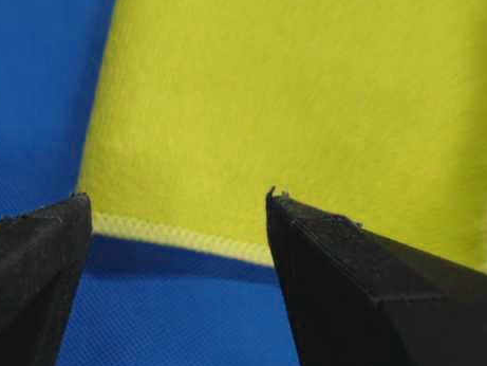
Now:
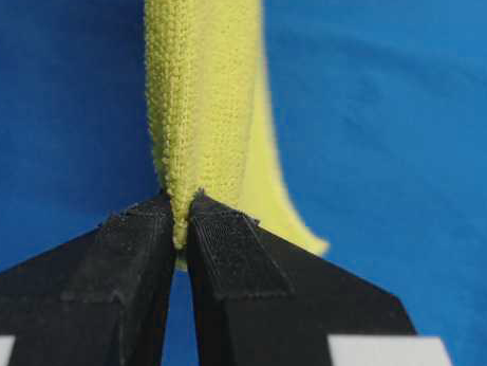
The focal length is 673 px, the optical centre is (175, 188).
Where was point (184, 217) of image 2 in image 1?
moved
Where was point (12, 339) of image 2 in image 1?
on the gripper
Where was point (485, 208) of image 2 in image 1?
out of view
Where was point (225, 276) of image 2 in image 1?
on the gripper
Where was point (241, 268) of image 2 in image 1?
on the gripper
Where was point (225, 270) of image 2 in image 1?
on the gripper
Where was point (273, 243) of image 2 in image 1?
on the gripper
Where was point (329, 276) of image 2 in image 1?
on the gripper
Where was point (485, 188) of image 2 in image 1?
out of view
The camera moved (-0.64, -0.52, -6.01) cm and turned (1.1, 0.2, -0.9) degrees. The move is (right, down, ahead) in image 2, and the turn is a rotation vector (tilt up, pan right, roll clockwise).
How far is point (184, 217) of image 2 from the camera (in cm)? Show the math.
Match in image 1: it moved, so can't triangulate
Depth by eye ≈ 15.2 cm
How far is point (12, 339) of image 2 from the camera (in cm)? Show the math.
Match in image 1: it moves with the camera, so can't triangulate
Depth by eye ≈ 8.0 cm
